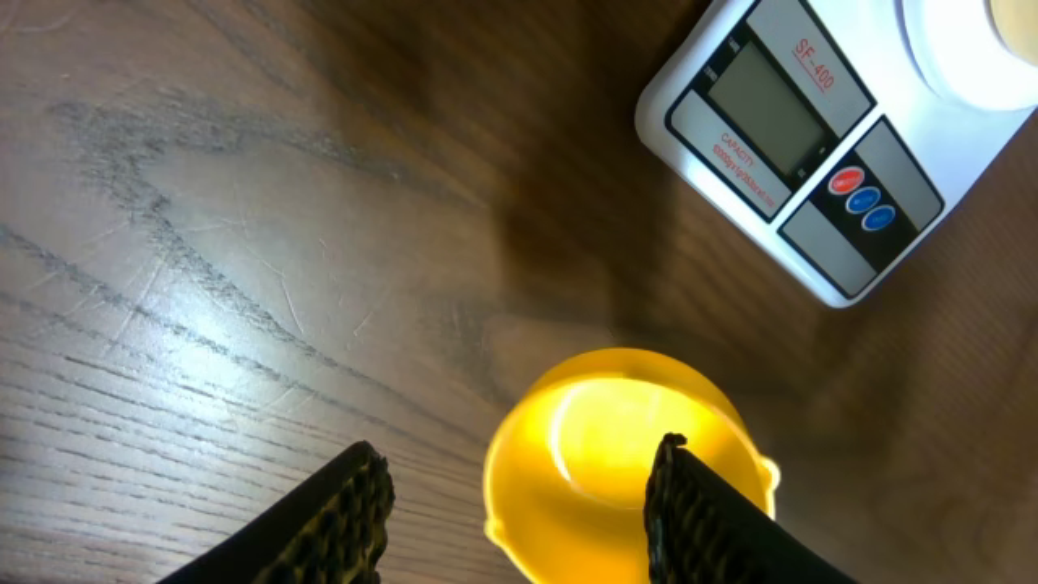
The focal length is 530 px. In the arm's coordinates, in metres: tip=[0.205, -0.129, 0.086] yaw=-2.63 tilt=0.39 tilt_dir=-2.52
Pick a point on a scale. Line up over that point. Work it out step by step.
Scale: at (795, 119)
Going straight down, the gripper lands at: (411, 282)
Offset right in the image ≈ 0.132 m
Offset up in the image ≈ 0.052 m
Image right, in the arm's axes = (cos(yaw), sin(yaw)) = (cos(-2.63), sin(-2.63)) = (-0.872, -0.490)
Image up, in the arm's axes = (-sin(yaw), cos(yaw)) = (0.490, -0.872)
Move = offset right × image right + offset up × image up = 0.132 × (-0.872, -0.490) + 0.052 × (0.490, -0.872) = (-0.090, -0.110) m
Goal = tip + move = (0.205, -0.129) + (-0.090, -0.110) = (0.115, -0.239) m
Distance to move = √((-0.090)² + (-0.110)²) = 0.142 m
Lined up before moving (within 0.02 m)? 0.142 ≥ 0.02, so no
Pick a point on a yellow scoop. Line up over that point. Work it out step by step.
Yellow scoop: at (578, 437)
Going straight down, the gripper lands at: (411, 282)
Offset right in the image ≈ 0.030 m
Offset up in the image ≈ -0.024 m
Image right, in the arm's axes = (cos(yaw), sin(yaw)) = (cos(-2.63), sin(-2.63)) = (-0.872, -0.490)
Image up, in the arm's axes = (-sin(yaw), cos(yaw)) = (0.490, -0.872)
Move = offset right × image right + offset up × image up = 0.030 × (-0.872, -0.490) + (-0.024) × (0.490, -0.872) = (-0.038, 0.006) m
Goal = tip + move = (0.205, -0.129) + (-0.038, 0.006) = (0.167, -0.123) m
Distance to move = √((-0.038)² + 0.006²) = 0.038 m
Lined up before moving (within 0.02 m)? 0.038 ≥ 0.02, so no
